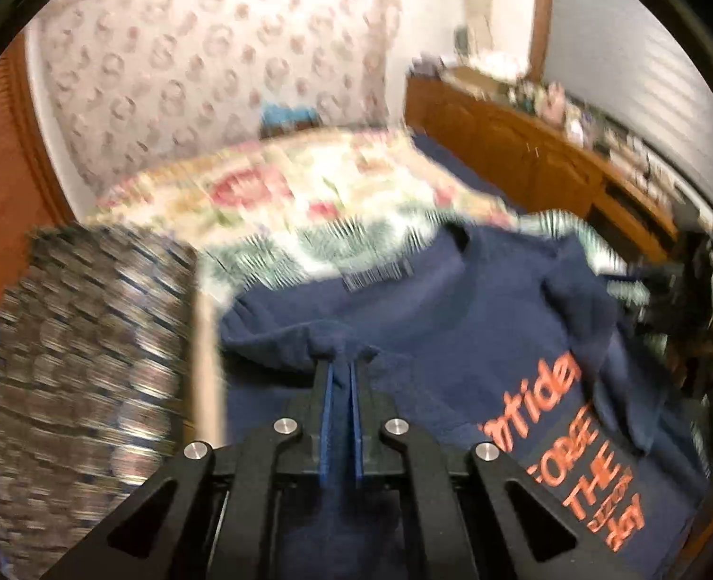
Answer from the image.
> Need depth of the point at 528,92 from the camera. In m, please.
1.23
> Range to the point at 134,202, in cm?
74
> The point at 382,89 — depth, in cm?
167
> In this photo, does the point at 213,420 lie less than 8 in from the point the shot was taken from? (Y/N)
Y
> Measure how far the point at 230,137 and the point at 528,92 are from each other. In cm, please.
186
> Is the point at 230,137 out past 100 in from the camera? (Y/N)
N
